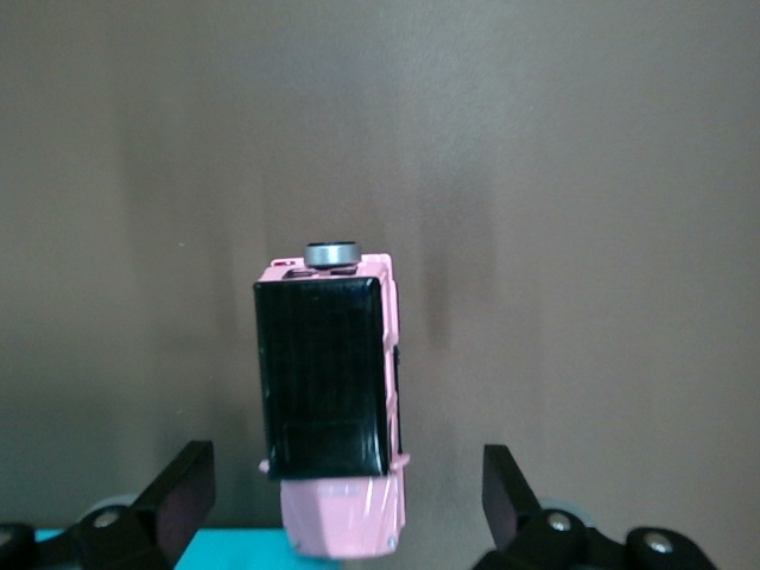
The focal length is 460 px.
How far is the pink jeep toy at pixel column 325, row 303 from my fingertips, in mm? 64
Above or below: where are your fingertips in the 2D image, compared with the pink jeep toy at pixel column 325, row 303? below
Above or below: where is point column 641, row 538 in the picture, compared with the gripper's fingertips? below
